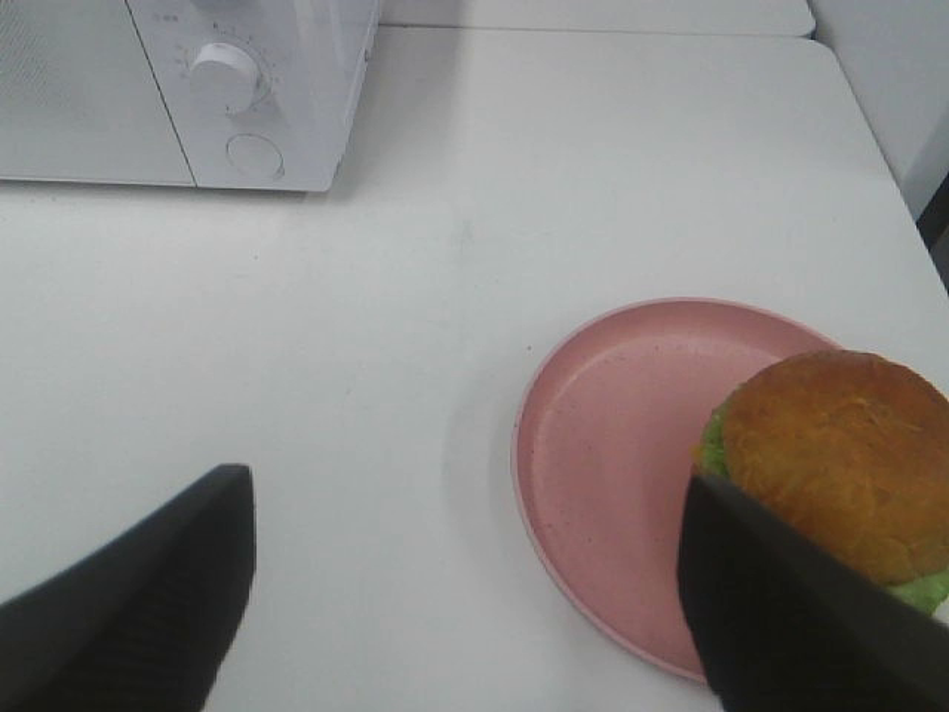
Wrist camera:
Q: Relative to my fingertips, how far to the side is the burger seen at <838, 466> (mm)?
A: Right 137 millimetres
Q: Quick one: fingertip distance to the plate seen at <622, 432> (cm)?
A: 29.2 centimetres
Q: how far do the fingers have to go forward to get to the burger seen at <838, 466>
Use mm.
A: 136 millimetres
